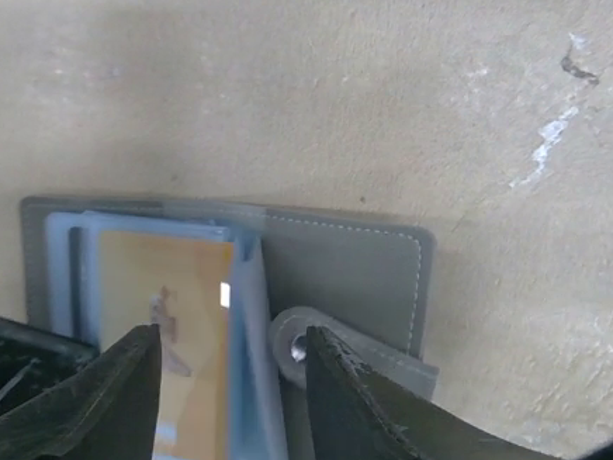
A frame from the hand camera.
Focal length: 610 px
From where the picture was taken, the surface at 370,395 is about 10 cm away.
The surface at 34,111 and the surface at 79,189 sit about 3 cm from each other.
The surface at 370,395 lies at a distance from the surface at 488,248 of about 13 cm.
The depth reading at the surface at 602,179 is 20 cm.
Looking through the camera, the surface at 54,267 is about 23 cm away.
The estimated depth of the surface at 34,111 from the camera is 22 cm.
